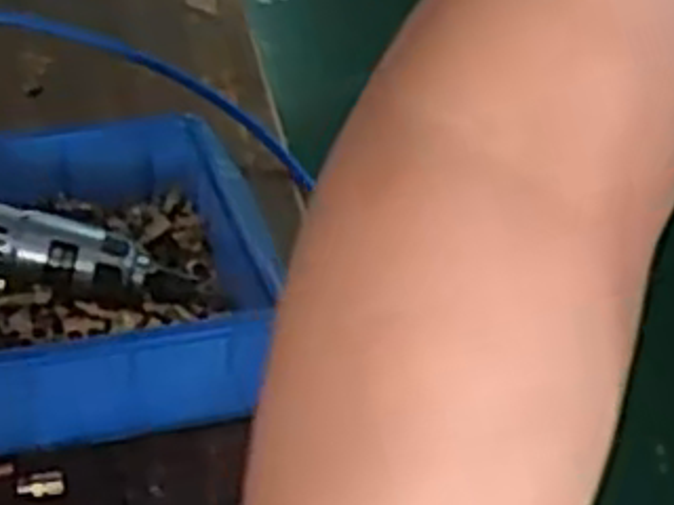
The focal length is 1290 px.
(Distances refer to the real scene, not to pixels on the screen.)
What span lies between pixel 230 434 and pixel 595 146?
436 mm

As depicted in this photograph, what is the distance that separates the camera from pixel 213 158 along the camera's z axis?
790mm

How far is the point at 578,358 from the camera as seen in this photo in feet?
1.144

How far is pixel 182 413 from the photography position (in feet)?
2.322

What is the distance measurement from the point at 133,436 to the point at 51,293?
0.096 metres

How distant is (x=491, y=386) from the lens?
339mm

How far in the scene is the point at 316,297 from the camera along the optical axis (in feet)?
1.092

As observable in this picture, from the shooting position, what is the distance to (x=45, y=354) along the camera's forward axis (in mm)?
643

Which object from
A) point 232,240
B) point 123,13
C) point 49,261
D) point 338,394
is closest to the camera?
point 338,394

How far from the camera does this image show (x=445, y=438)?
33.4 cm

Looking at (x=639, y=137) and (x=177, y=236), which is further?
(x=177, y=236)

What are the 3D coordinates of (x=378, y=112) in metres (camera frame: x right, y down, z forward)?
(0.011, -0.037, 0.345)

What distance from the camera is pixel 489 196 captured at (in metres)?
0.331

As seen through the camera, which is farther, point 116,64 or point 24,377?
point 116,64

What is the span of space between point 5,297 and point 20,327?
2.4 centimetres

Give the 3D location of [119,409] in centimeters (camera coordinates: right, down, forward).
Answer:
(-11.7, 8.5, 68.9)

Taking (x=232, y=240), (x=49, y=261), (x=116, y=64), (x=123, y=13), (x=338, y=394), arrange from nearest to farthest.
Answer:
(x=338, y=394) < (x=49, y=261) < (x=232, y=240) < (x=116, y=64) < (x=123, y=13)

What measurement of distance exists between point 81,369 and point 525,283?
36.7 cm

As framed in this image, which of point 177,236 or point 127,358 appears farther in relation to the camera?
point 177,236

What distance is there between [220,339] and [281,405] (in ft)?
1.156

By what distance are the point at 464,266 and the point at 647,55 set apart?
0.068m

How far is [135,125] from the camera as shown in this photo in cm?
78.4

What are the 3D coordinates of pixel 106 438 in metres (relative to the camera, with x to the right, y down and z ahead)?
(-0.127, 0.103, 0.701)
